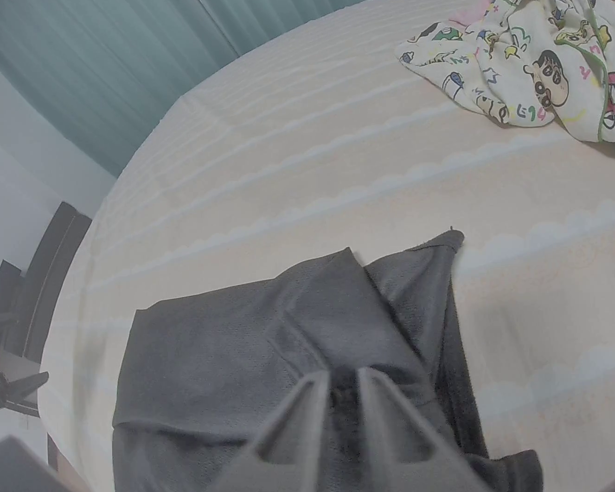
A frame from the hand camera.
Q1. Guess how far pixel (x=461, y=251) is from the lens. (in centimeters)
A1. 12.2cm

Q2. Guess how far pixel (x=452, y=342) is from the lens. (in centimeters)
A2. 10.5cm

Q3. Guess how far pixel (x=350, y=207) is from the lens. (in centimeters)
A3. 17.6cm

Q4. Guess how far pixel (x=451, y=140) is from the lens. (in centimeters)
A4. 16.2cm

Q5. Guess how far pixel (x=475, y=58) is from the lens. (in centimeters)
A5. 16.2cm

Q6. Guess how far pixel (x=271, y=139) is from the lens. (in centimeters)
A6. 28.8cm

